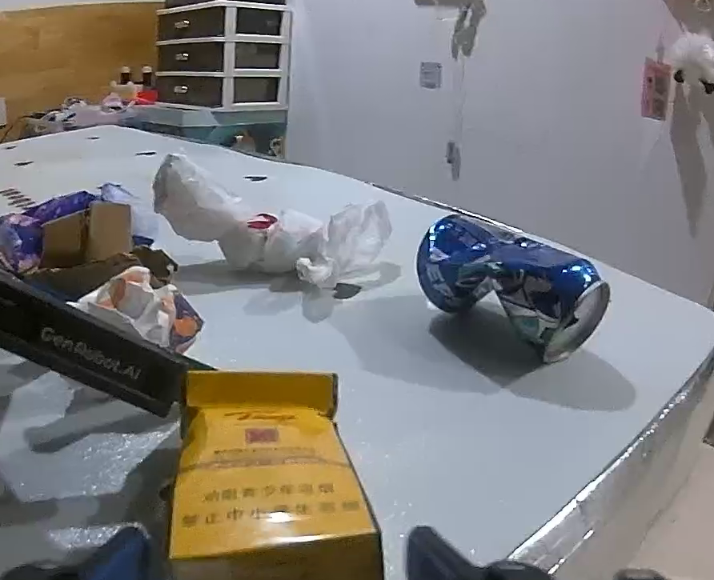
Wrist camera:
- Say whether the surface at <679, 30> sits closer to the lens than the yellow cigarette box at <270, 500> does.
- no
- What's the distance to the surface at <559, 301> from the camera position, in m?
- Around 0.292 m.
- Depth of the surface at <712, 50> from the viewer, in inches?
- Close to 30.2 in.
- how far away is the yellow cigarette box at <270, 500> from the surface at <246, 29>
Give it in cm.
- Somewhere around 150.9 cm.
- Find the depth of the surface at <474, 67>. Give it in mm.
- The camera is 1161 mm from the surface at <474, 67>.
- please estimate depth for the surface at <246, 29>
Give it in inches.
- I'd say 56.1 in.
